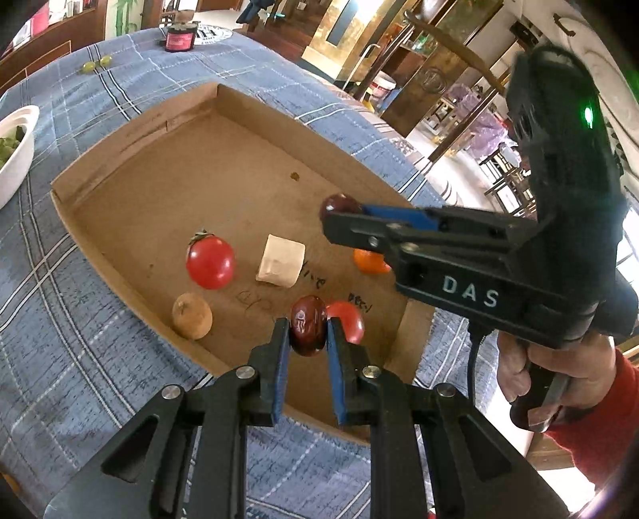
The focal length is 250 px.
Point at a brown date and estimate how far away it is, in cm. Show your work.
Pixel: (309, 310)
Edge pixels: (308, 296), (308, 356)
Size in pixels = 356 - 296 = 60 px
Physical size ≈ 3.0 cm
Depth = focal length · physical size / size in pixels = 250 · 3.0 / 60 = 12.5 cm
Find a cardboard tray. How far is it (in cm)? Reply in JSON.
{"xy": [211, 159], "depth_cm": 20.4}
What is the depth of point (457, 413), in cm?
5.4
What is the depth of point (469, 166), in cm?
254.3
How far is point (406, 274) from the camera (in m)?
0.08
